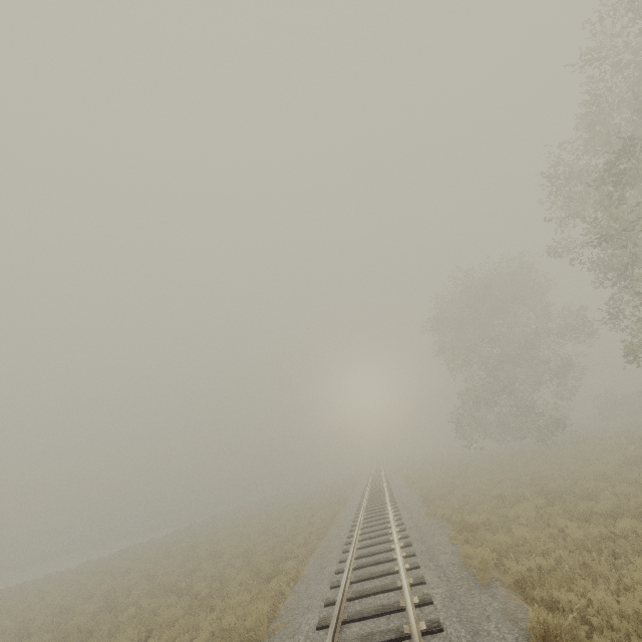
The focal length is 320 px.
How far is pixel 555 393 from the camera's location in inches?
1179

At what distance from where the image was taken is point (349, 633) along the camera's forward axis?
20.6 ft

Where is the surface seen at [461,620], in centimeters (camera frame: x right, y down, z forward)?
(257, 547, 586)

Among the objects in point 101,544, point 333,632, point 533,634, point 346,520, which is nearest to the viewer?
point 533,634

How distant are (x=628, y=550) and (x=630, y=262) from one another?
11193 millimetres

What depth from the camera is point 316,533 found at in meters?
16.8

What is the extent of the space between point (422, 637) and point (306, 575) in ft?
21.7

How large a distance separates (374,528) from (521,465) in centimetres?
1495

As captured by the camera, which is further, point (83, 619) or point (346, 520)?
point (346, 520)

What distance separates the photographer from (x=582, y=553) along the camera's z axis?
7863mm

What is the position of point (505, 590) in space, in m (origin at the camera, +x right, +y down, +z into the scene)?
(3.93, 5.75, 6.86)

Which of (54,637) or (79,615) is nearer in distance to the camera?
(54,637)

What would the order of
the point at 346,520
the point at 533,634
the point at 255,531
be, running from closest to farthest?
the point at 533,634, the point at 346,520, the point at 255,531

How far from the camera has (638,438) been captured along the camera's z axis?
1981 centimetres

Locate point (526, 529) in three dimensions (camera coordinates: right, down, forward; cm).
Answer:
(655, 665, 1025)

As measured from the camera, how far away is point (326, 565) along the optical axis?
37.2ft

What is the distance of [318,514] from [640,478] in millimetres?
19111

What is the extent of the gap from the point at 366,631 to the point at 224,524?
32.8 metres

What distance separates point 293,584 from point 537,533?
304 inches

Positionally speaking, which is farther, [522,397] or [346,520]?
[522,397]

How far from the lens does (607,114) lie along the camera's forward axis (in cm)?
1332

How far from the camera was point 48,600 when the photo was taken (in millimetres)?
17797
